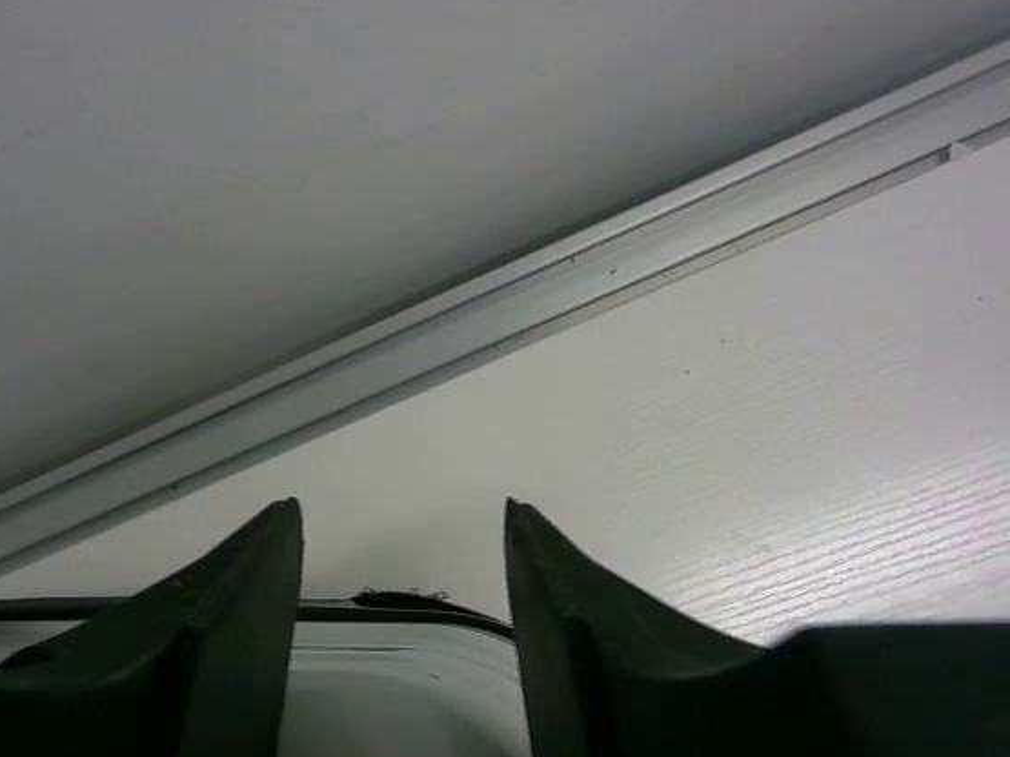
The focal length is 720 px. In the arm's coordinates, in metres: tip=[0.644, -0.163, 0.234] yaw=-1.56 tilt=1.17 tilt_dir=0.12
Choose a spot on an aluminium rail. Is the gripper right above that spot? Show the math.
Aluminium rail: pixel (483, 317)
Spot straight below the gripper: (524, 582)
Gap right in the picture ≈ -0.016 m
Gap up in the picture ≈ 0.141 m
Picture right, in the arm's axes = (cos(yaw), sin(yaw)) = (cos(-1.56), sin(-1.56)) = (0.011, -1.000)
Picture up, in the arm's axes = (-sin(yaw), cos(yaw)) = (1.000, 0.011)
Move = gap right × picture right + gap up × picture up = -0.016 × (0.011, -1.000) + 0.141 × (1.000, 0.011) = (0.141, 0.018) m
Goal = tip + move = (0.644, -0.163) + (0.141, 0.018) = (0.785, -0.145) m
Length of the move = √(0.141² + 0.018²) = 0.142 m
Lined up (within 0.02 m)? 0.142 ≥ 0.02, so no
